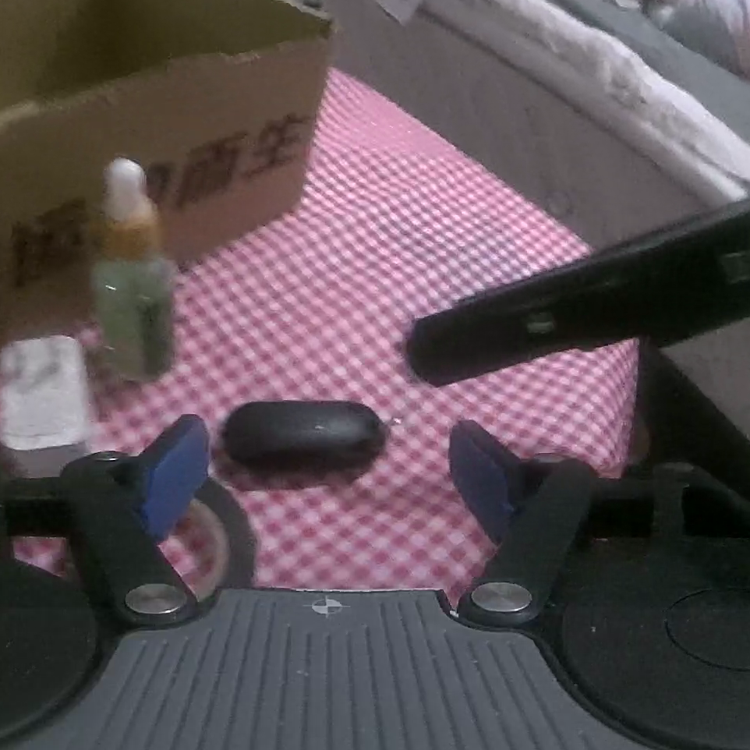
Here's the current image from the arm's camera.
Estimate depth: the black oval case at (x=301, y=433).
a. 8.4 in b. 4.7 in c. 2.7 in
a
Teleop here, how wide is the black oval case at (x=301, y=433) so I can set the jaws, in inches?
1.0 in
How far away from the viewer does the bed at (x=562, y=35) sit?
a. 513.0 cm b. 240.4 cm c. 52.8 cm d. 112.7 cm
c
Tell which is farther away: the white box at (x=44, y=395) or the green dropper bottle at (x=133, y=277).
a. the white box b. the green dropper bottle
b
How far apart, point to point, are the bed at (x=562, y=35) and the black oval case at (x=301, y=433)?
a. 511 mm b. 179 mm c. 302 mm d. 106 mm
a
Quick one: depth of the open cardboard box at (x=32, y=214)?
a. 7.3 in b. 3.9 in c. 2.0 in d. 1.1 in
a
